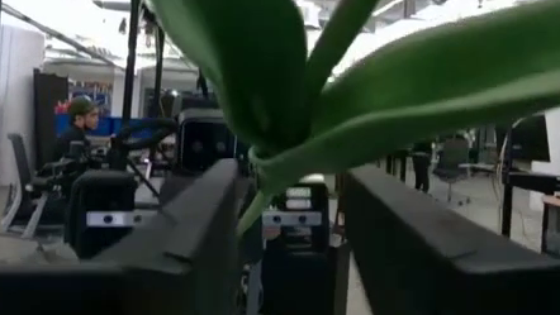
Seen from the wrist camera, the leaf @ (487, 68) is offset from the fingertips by 2.9 centimeters to the right.
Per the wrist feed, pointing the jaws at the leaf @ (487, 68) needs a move up.
